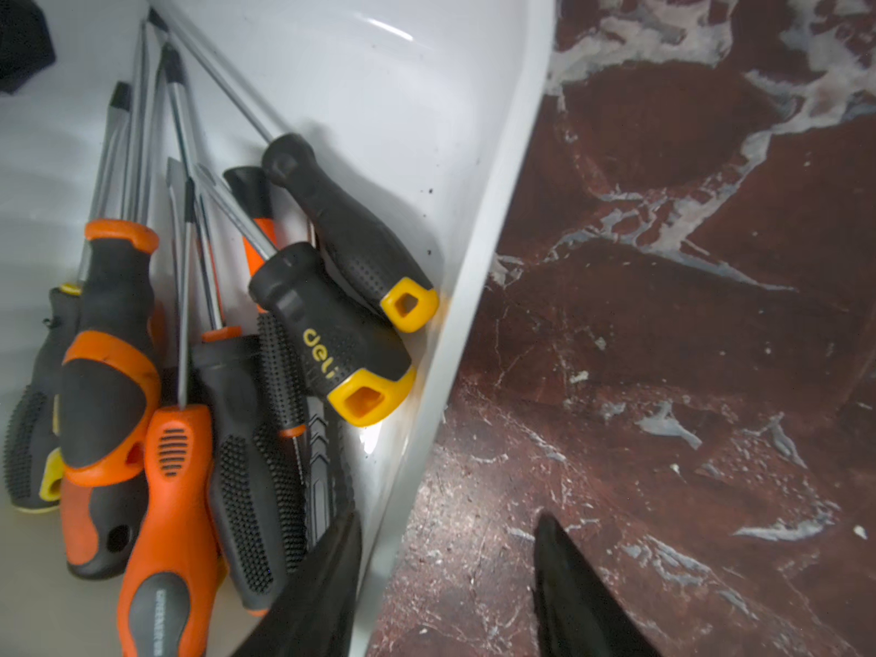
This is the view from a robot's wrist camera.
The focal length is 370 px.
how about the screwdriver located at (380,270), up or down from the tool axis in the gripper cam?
up
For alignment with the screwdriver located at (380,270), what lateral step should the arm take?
left: 0.021m
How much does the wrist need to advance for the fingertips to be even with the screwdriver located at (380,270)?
0.050m
